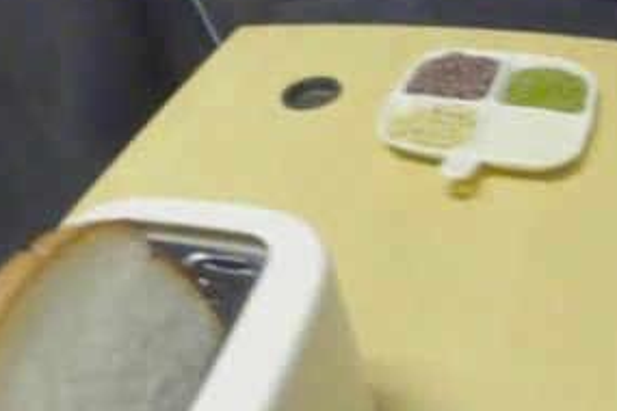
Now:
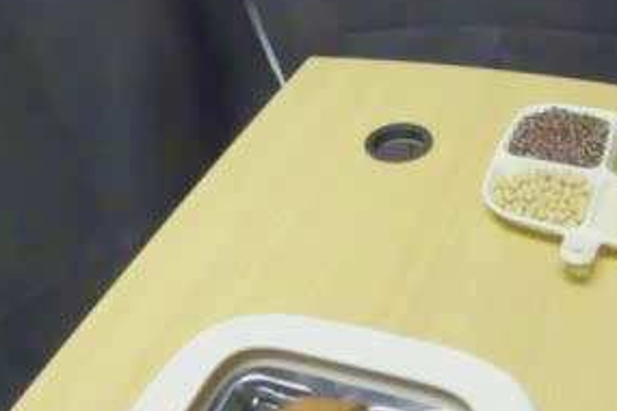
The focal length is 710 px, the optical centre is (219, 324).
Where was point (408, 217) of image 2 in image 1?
[311, 154]
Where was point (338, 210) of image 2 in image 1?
[251, 154]
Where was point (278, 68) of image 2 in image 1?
[217, 41]
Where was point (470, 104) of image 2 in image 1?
[378, 56]
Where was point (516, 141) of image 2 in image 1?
[413, 83]
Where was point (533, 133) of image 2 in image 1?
[429, 75]
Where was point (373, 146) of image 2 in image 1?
[289, 97]
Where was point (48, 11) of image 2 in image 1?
out of view
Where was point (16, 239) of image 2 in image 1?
out of view
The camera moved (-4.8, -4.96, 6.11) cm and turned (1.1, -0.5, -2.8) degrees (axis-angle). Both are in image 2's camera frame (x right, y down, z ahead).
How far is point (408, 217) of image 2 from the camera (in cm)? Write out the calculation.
Match in image 1: (311, 154)
Lens distortion: too large to triangulate
Estimated depth ≈ 49.4 cm
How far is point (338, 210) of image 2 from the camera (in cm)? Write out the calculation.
Match in image 1: (251, 154)
Lens distortion: too large to triangulate
Estimated depth ≈ 51.8 cm
